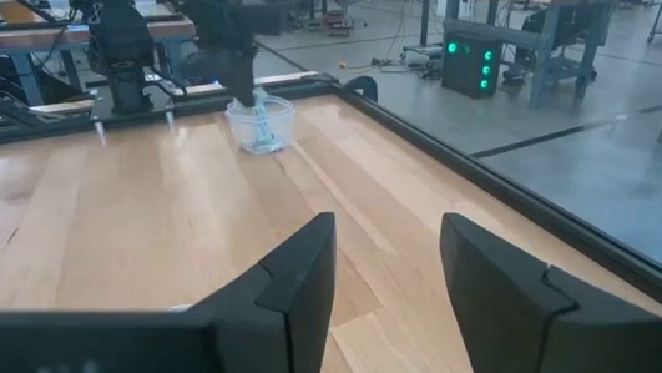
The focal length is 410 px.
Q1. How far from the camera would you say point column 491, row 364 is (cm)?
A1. About 7.5 centimeters.

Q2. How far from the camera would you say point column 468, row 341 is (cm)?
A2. About 8.6 centimeters.

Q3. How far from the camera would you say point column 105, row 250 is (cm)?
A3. About 38.9 centimeters.

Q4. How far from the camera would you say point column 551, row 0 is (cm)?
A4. About 245.8 centimeters.

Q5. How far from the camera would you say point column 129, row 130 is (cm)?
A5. About 66.2 centimeters.

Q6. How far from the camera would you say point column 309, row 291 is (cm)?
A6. About 7.5 centimeters.

